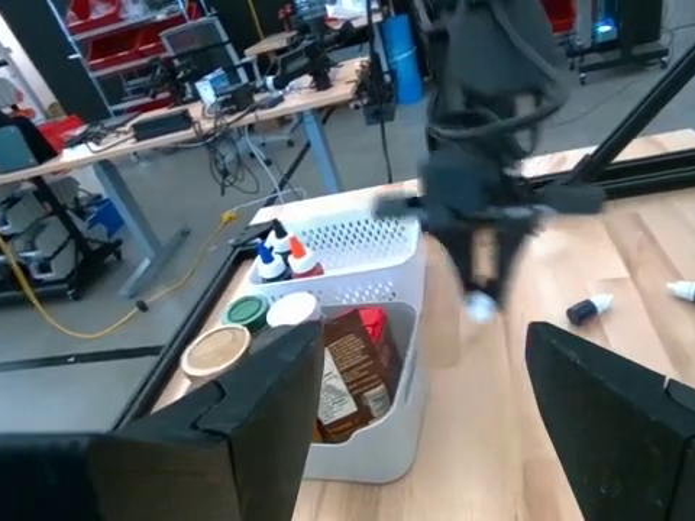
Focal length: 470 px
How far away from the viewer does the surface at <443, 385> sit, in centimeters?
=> 43.5 cm
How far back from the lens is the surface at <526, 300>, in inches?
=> 19.5 in
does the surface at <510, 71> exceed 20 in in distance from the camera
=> no
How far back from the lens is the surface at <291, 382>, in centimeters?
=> 8.3 cm
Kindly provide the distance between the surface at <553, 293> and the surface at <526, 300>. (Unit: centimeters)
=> 3.1 cm
